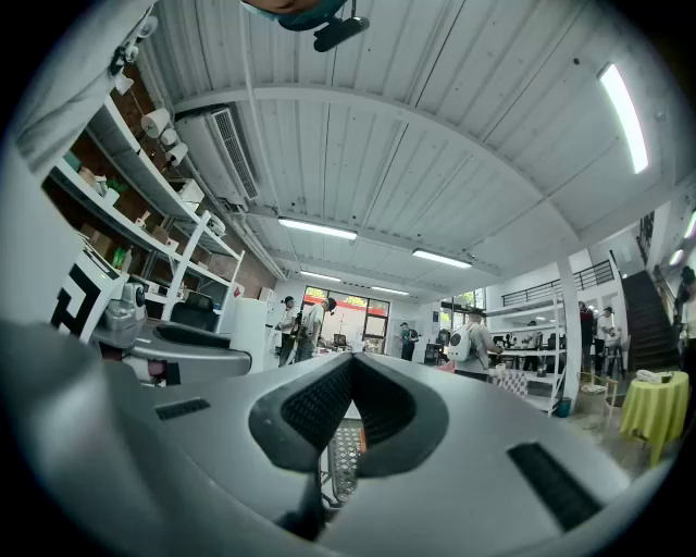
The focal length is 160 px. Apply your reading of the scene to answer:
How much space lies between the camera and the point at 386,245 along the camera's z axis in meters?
2.812

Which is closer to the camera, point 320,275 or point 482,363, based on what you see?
point 482,363

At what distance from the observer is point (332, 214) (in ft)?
8.691

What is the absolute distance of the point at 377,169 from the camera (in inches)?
67.01

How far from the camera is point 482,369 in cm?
154.0

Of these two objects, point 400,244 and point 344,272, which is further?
point 344,272

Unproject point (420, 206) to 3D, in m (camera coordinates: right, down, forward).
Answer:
(0.950, -0.940, 2.099)

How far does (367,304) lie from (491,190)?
4.647 meters

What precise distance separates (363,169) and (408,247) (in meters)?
1.593

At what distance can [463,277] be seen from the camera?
3.919m

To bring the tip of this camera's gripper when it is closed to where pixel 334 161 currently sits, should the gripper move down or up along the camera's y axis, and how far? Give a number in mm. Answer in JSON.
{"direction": "up", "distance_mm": 1364}

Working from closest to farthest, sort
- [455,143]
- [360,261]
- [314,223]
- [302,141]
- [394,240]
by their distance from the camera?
1. [455,143]
2. [302,141]
3. [314,223]
4. [394,240]
5. [360,261]

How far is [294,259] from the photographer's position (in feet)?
14.668

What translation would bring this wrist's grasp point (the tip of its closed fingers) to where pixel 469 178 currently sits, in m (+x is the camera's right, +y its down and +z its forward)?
(1.350, -1.139, 1.383)

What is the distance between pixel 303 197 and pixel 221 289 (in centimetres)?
191.8

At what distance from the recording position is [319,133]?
4.504 ft

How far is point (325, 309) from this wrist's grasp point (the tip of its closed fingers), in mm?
2337

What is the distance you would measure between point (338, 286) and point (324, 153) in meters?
4.281

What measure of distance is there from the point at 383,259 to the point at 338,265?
1356 millimetres

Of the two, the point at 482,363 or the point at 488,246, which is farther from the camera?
the point at 488,246

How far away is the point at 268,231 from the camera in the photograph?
11.447 ft

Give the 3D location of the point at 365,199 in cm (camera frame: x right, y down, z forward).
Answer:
(19.5, -105.0, 220.8)

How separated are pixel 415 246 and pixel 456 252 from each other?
0.946 m

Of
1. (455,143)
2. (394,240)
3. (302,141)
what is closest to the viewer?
(455,143)

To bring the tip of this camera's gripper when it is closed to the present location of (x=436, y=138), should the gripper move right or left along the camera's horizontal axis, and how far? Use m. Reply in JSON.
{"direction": "right", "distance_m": 0.817}

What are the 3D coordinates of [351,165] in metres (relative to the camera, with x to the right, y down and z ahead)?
(-0.006, -1.262, 1.720)

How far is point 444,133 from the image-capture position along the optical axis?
99.5 cm
